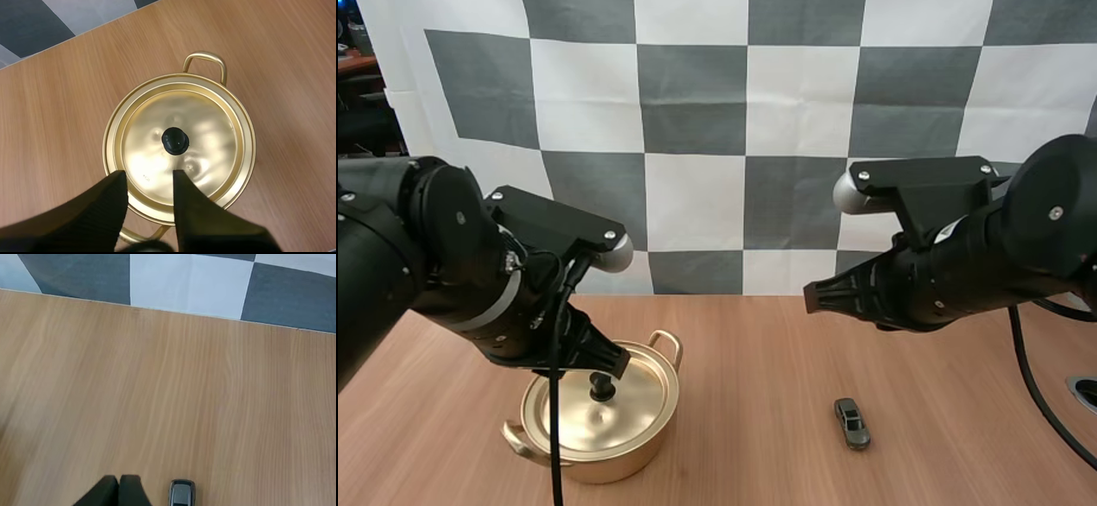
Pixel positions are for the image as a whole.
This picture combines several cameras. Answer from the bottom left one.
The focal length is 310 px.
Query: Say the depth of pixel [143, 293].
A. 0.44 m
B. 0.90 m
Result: A
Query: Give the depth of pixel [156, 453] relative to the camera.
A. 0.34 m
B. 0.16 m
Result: A
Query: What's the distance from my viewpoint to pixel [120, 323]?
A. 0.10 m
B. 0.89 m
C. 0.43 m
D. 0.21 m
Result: C
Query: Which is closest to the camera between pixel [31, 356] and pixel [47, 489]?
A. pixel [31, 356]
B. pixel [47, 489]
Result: B
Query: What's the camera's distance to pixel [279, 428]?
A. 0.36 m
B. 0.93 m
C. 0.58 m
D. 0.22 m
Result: A
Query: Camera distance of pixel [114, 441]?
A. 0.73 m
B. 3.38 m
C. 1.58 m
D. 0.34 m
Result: D
